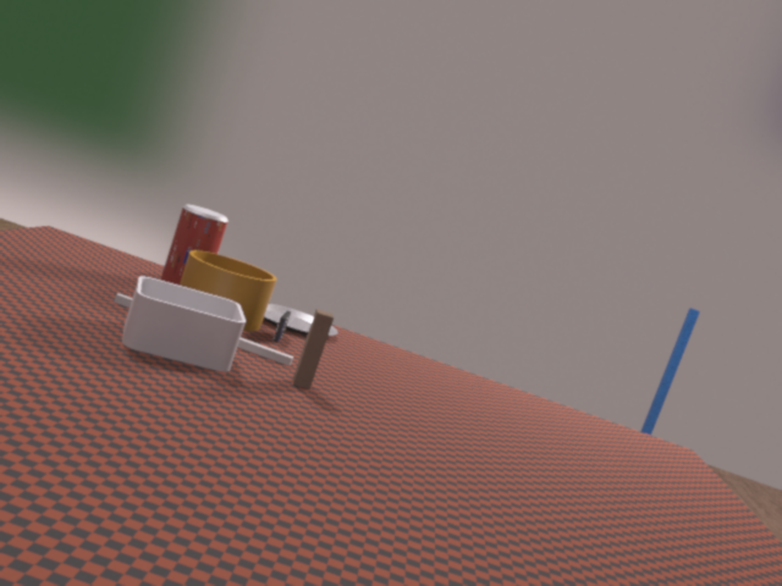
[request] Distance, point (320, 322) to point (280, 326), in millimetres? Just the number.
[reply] 188
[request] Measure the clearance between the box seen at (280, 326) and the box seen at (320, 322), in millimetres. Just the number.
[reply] 156
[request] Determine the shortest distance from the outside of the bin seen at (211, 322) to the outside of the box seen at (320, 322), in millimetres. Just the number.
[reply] 73
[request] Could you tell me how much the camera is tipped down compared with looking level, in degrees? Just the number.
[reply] 8
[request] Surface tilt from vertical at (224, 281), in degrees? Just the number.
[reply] 0
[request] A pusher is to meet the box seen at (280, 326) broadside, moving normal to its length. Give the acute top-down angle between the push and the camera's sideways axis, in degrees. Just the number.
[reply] 2
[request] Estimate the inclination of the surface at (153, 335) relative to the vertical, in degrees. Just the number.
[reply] 0
